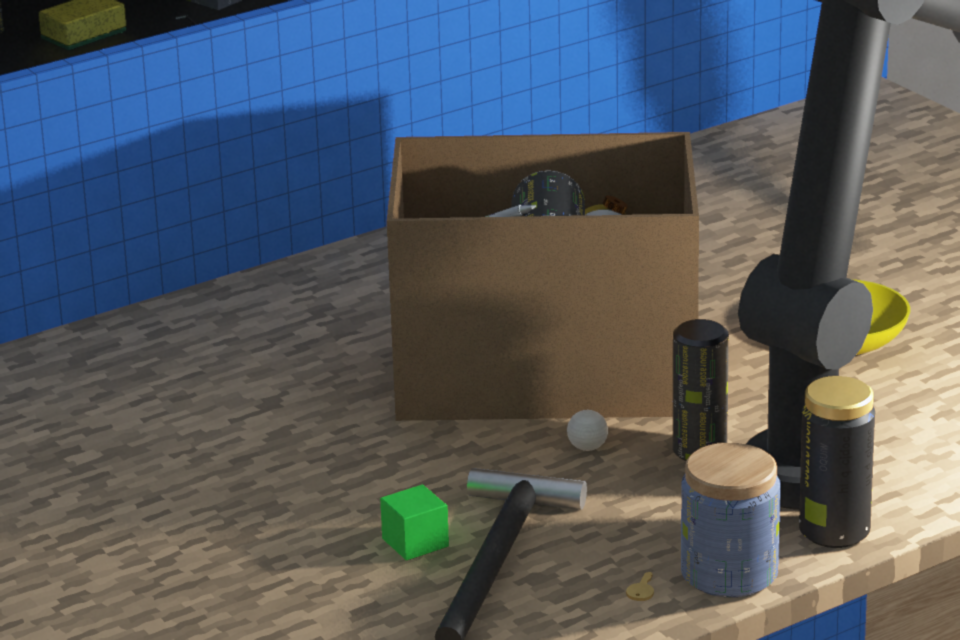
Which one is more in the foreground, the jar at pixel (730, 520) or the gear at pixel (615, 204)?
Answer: the jar
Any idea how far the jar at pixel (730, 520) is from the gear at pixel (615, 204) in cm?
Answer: 50 cm
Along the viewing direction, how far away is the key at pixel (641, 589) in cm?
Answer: 267 cm
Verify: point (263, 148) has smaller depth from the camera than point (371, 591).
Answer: nope
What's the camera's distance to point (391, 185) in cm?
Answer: 293 cm
